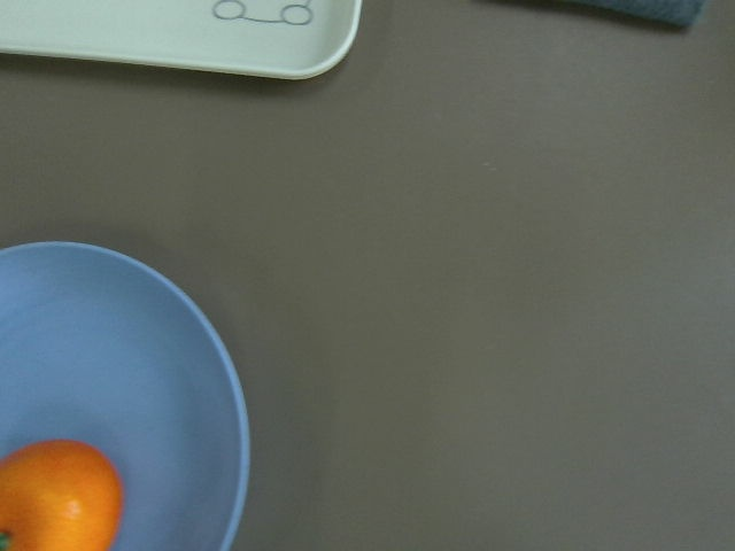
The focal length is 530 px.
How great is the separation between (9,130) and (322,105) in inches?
7.57

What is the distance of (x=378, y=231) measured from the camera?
0.965 ft

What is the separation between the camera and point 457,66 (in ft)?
0.973

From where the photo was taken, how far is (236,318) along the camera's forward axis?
298 mm

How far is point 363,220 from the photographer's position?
0.295 meters

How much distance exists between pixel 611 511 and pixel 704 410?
2.79 inches

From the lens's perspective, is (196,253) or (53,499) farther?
(196,253)

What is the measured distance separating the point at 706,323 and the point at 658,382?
0.131 ft

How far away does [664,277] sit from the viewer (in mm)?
279

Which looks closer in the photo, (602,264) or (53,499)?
(53,499)

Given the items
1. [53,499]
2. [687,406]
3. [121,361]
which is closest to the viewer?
[53,499]

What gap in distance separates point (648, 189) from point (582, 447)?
5.53 inches

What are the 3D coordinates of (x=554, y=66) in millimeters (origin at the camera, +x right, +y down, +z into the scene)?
(102, -114, 292)

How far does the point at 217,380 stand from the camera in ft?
0.927

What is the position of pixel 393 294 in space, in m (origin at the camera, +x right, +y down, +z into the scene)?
(0.013, 0.011, 0.291)

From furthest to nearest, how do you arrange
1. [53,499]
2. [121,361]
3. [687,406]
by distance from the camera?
[121,361] > [687,406] > [53,499]

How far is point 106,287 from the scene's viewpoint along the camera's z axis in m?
0.294

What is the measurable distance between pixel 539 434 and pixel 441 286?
0.093 meters

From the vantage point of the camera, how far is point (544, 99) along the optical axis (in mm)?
291

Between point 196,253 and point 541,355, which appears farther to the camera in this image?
point 196,253

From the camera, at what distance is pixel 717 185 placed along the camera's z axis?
0.280 meters

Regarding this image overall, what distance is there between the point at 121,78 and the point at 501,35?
222 mm

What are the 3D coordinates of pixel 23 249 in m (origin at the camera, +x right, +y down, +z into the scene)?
(-0.183, -0.013, 0.280)
